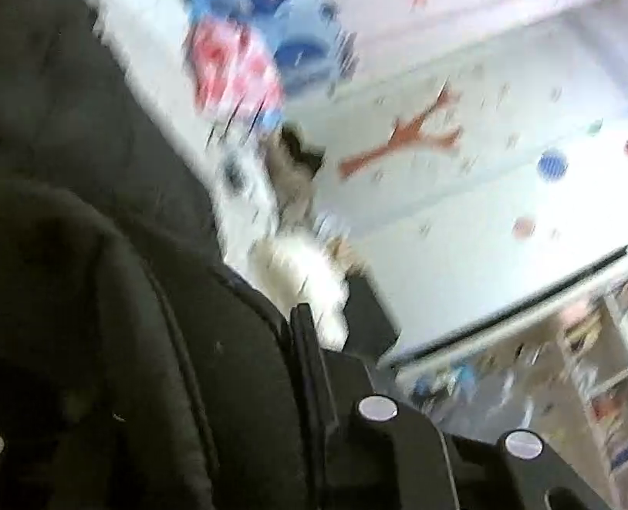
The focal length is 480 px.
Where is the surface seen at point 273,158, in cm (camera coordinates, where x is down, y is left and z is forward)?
(-29.9, 12.4, 145.3)

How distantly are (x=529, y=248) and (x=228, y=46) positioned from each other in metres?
1.418

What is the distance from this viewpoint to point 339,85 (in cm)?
194.5

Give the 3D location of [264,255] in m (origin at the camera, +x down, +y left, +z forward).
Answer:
(0.000, 0.111, 1.065)

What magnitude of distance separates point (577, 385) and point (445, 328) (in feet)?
2.676

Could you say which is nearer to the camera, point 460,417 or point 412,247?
point 460,417

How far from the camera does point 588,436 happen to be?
189.2cm

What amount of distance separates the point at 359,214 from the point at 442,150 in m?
0.470

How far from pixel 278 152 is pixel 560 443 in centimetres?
188.7

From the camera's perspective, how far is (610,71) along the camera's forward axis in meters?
1.913

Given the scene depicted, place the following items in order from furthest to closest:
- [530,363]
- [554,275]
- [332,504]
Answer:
[530,363]
[554,275]
[332,504]

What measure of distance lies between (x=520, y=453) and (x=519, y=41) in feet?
8.083

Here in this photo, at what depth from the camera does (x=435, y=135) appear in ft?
6.651

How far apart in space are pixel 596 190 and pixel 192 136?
69.03 inches

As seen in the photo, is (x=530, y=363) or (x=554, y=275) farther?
(x=530, y=363)

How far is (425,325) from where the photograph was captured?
1.843m

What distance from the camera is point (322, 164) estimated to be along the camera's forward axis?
207.5 centimetres

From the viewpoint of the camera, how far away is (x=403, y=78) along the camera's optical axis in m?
2.108

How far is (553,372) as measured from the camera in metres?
2.017

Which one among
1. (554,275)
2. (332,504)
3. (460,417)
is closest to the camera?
(332,504)

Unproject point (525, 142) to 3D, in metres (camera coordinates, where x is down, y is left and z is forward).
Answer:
(-0.476, -0.965, 1.945)

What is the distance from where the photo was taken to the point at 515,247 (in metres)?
1.850

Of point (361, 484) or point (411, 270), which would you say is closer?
point (361, 484)
